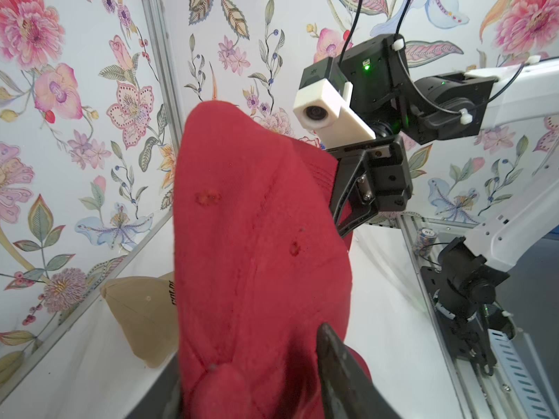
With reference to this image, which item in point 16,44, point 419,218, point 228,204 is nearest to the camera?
point 228,204

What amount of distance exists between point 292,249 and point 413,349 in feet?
1.585

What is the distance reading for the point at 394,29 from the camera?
1.811 feet

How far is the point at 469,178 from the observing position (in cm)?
69.6

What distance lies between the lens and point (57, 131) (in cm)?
43.3

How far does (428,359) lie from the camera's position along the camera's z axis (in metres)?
0.444

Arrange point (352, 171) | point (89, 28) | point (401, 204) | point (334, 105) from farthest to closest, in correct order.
point (89, 28) → point (401, 204) → point (352, 171) → point (334, 105)

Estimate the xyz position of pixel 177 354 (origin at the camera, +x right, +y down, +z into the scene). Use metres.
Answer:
(-0.032, 0.042, 0.072)

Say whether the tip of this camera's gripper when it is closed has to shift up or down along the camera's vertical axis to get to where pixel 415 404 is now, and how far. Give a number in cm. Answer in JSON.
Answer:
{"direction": "down", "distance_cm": 23.7}

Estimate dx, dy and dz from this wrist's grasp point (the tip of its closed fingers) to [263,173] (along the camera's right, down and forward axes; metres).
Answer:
(0.000, -0.063, 0.004)

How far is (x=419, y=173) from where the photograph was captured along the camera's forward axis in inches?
28.11

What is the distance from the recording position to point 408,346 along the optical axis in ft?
1.509

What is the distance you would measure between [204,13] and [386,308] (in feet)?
2.639

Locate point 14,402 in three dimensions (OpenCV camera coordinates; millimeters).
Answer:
(-420, 286, 347)

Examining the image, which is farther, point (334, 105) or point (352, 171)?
point (352, 171)

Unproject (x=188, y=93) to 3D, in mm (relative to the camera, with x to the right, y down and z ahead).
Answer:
(-287, -341, 714)

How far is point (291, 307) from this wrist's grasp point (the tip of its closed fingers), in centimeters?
1.6

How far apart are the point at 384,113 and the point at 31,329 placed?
688 millimetres

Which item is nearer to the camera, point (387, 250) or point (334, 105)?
point (334, 105)

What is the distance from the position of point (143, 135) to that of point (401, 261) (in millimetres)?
776

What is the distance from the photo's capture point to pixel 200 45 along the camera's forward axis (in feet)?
2.090

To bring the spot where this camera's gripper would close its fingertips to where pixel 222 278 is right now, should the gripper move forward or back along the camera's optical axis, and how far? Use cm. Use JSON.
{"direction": "back", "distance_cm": 1.7}

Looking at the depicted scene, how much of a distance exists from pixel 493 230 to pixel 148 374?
62.1cm

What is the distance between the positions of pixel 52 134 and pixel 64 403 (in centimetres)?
44.2

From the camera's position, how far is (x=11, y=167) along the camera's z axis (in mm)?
367

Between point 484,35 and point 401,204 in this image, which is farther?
point 484,35

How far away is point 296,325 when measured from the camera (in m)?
0.097
